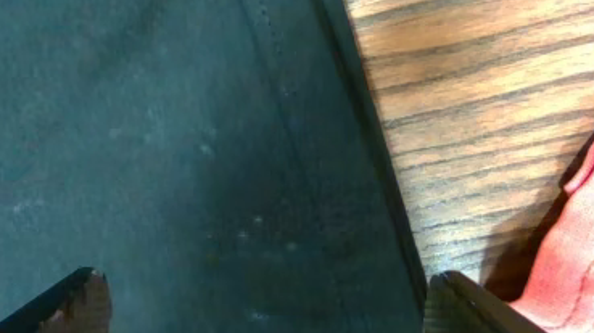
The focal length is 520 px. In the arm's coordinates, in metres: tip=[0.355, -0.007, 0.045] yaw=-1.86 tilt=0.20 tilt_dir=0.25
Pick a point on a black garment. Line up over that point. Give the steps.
Black garment: pixel (61, 94)
Spot straight below the gripper: (287, 181)
Offset right in the image ≈ -0.065 m
Offset up in the image ≈ 0.022 m
Image right, in the arm's axes = (cos(yaw), sin(yaw)) = (cos(-1.86), sin(-1.86)) = (-0.285, -0.958)
Image up, in the arm's axes = (-sin(yaw), cos(yaw)) = (0.958, -0.285)
Move = offset right × image right + offset up × image up = -0.065 × (-0.285, -0.958) + 0.022 × (0.958, -0.285) = (0.040, 0.056) m
Target = tip + move = (0.355, -0.007) + (0.040, 0.056) = (0.395, 0.049) m
Length of the move = √(0.040² + 0.056²) = 0.069 m
Lined up before the move (within 0.02 m)? 0.069 ≥ 0.02, so no
